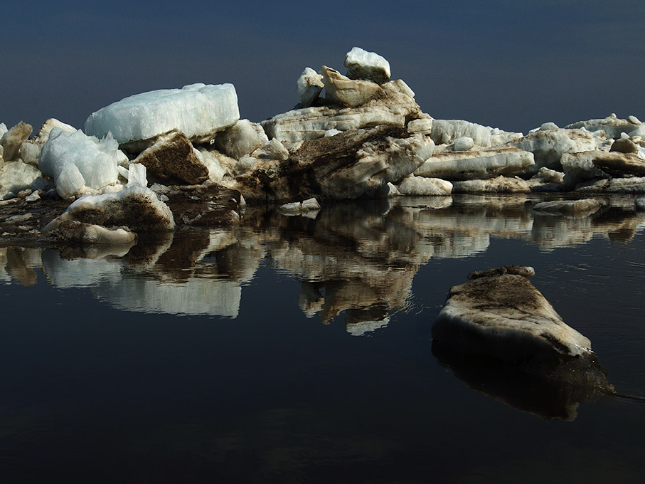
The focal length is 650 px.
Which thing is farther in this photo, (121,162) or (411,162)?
(411,162)

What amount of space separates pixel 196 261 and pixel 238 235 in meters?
3.22

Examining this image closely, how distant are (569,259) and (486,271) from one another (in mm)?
3182

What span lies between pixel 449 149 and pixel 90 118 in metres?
15.4

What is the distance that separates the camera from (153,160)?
16.0 meters

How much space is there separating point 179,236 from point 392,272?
4.90m

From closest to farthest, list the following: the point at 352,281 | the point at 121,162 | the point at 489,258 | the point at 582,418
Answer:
1. the point at 582,418
2. the point at 352,281
3. the point at 489,258
4. the point at 121,162

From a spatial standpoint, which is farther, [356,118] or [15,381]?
[356,118]

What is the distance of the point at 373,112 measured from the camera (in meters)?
24.8

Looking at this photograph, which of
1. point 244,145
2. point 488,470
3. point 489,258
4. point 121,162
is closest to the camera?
point 488,470

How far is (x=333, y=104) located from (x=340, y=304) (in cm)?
2046

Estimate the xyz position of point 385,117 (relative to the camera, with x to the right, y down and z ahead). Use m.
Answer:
(2.39, -4.76, 25.00)

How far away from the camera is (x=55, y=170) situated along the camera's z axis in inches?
563

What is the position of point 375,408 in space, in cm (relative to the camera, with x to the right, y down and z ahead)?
(30, 95, 373)

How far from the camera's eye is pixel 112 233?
1032 centimetres

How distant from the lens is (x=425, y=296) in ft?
21.3

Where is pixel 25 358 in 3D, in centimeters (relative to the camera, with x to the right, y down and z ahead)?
(-211, 83, 461)

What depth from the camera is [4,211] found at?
520 inches

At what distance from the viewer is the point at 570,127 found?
46.1 meters

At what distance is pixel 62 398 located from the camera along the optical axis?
3866 millimetres

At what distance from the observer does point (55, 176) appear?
47.2 feet

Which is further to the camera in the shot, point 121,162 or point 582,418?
point 121,162

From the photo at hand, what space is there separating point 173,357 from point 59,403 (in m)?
0.95
